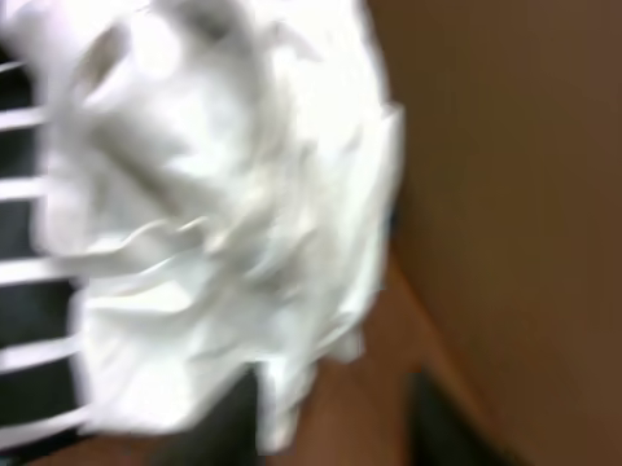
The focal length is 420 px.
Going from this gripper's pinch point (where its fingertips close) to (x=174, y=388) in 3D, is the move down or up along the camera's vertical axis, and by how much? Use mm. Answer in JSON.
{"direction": "down", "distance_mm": 27}

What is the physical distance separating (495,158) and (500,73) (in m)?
0.06

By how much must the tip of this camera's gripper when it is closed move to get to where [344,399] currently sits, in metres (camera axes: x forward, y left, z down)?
(0.250, -0.022, 0.103)

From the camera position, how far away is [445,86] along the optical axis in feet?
1.01

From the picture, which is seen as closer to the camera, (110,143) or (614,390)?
(110,143)

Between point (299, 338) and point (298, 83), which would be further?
point (299, 338)

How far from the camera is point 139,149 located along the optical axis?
0.14 m

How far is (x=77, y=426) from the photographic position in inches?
6.39

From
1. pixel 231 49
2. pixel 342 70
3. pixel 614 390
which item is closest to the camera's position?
pixel 231 49

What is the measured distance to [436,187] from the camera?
0.35 meters

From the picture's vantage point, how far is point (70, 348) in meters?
0.15

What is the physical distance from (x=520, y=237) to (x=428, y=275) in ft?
0.35

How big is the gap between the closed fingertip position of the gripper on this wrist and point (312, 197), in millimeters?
61

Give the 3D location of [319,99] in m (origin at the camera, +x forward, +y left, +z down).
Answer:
(0.138, -0.003, -0.044)

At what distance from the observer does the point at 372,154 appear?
16.0 cm

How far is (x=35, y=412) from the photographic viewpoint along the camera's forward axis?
153 mm

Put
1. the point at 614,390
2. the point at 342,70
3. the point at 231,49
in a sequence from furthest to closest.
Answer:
the point at 614,390
the point at 342,70
the point at 231,49

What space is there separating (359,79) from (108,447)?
0.27m

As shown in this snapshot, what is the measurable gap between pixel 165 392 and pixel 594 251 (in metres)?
0.27

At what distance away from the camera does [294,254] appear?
0.438 feet

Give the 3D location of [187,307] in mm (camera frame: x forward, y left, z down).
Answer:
(154, 44, 27)

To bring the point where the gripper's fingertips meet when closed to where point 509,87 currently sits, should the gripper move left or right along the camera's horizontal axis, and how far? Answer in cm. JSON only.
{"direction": "right", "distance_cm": 12.7}

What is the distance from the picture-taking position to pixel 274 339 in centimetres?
15.4

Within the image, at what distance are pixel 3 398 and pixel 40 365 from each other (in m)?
0.01

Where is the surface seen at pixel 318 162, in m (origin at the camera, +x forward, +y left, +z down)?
(0.137, -0.003, -0.023)

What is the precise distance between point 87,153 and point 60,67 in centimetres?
2.8
